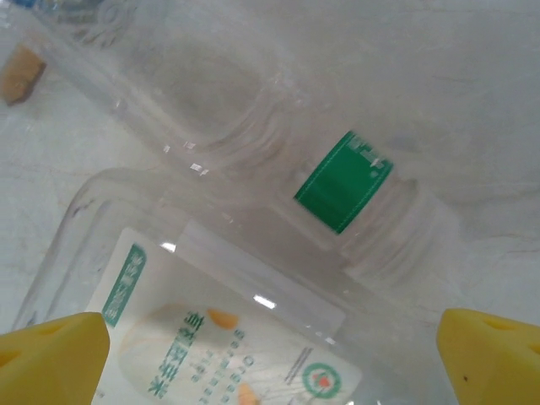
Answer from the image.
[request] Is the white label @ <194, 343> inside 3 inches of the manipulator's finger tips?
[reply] yes
